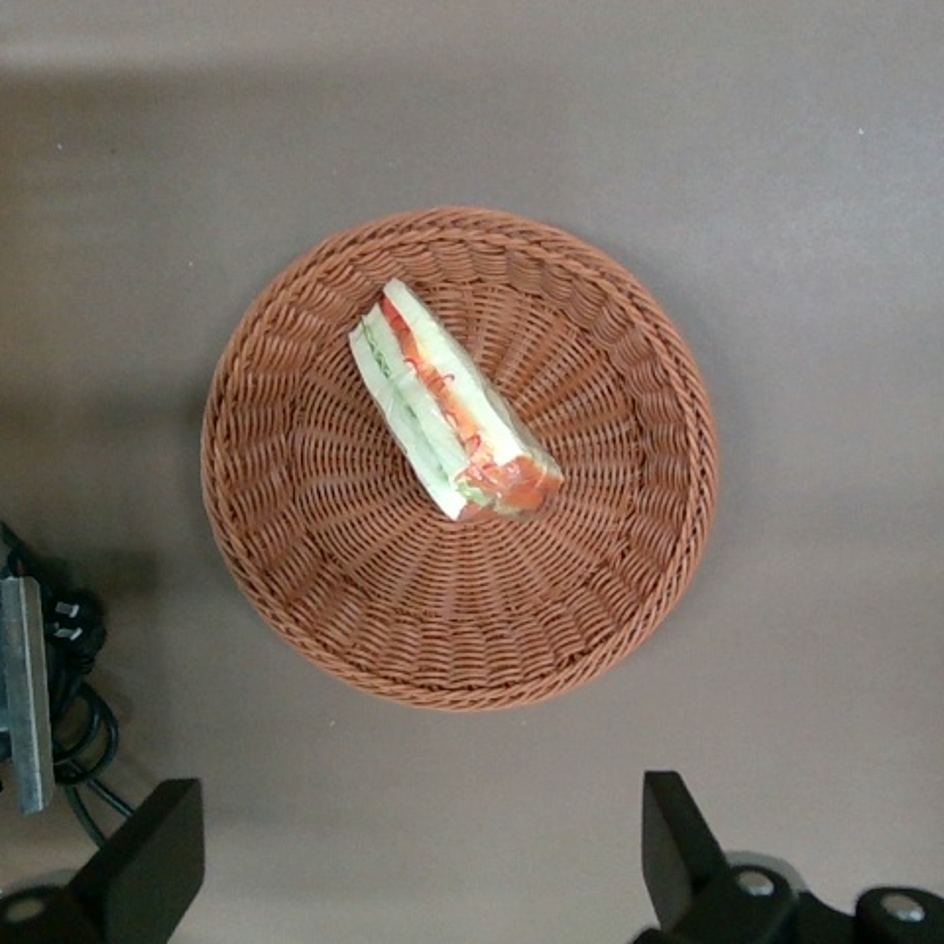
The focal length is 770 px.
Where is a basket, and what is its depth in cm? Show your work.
Pixel: (295, 571)
Endpoints: (201, 459), (714, 459)
Apparent span = 714 − 201 = 513 px
True span ≈ 28.8 cm
Distance from the camera = focal length × true span / apparent span = 770 × 28.8 / 513 = 43.2 cm
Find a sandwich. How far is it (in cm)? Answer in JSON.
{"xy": [453, 412], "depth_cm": 36.8}
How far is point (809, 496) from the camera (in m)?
0.492
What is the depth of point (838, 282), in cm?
45.7
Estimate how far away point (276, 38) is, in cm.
42.3
